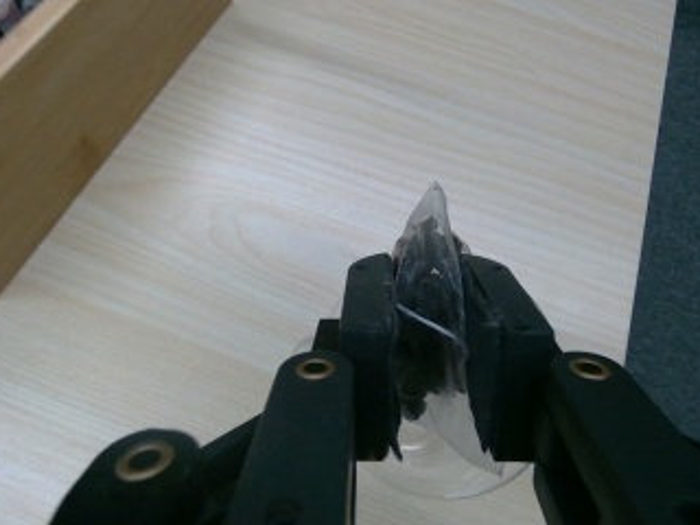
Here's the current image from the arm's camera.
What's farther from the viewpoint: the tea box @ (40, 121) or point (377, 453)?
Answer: the tea box @ (40, 121)
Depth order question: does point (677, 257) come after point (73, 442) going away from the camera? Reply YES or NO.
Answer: YES
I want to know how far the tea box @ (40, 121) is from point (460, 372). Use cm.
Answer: approx. 23 cm
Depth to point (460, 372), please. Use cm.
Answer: approx. 9 cm
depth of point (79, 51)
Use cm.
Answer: approx. 23 cm
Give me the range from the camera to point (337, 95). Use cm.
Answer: approx. 29 cm
